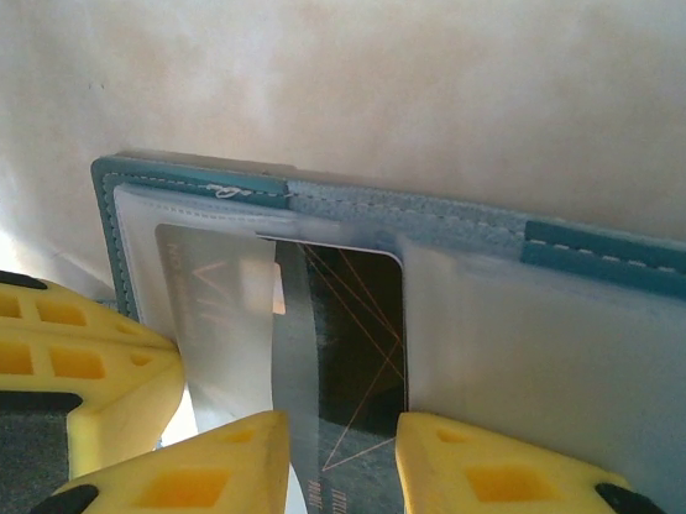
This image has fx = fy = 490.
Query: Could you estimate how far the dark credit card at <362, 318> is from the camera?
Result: About 8.7 cm.
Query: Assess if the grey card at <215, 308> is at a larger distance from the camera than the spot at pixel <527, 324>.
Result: Yep.
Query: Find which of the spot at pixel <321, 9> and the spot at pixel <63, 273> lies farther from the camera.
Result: The spot at pixel <63, 273>.
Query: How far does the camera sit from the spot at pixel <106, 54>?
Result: About 10.4 cm.
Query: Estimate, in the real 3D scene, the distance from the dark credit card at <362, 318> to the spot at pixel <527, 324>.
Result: About 2.8 cm.
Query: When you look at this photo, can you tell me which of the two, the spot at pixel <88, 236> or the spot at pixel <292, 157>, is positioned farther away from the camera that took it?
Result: The spot at pixel <88, 236>.
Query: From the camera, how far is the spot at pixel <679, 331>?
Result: About 6.5 cm.
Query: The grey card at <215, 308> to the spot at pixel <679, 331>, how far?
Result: About 8.4 cm.
